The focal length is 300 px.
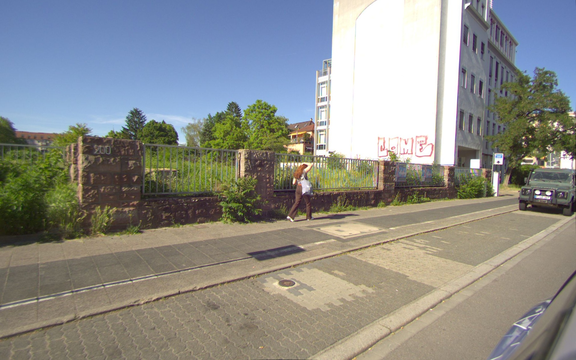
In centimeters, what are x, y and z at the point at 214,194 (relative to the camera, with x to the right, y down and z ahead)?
(-201, 51, 864)

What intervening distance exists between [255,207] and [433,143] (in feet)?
73.3

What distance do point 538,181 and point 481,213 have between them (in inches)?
208

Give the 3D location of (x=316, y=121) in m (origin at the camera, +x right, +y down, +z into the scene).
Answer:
(5.07, -8.38, 47.32)

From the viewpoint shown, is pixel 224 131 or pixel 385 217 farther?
pixel 224 131

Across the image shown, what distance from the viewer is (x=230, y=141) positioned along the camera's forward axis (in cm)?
6151

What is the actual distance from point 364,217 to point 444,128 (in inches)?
838

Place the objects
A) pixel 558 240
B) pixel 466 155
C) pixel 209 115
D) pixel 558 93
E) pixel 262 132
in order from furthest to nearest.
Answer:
pixel 209 115
pixel 262 132
pixel 466 155
pixel 558 93
pixel 558 240

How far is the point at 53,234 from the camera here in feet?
17.2

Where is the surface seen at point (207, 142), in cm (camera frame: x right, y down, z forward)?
(-1650, -716, 6408)

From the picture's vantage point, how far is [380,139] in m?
29.7

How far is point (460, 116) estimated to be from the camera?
2559cm

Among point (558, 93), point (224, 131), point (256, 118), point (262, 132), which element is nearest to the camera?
point (558, 93)

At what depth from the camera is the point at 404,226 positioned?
25.6 feet

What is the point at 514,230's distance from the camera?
845 centimetres

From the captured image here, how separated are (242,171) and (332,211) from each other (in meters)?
3.59

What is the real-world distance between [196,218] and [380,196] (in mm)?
7872

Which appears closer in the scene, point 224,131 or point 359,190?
point 359,190

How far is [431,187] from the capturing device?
15.1m

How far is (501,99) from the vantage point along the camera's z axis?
29.0 meters

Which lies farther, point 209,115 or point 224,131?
point 209,115

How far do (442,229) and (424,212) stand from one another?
284 cm

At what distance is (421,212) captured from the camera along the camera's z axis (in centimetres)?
1074
